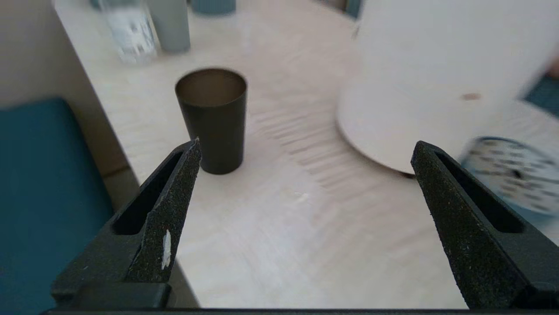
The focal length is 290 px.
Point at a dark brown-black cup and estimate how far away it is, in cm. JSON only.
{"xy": [212, 117], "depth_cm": 29.8}
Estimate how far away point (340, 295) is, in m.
0.272
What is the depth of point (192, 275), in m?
0.277
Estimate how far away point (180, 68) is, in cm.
55.7
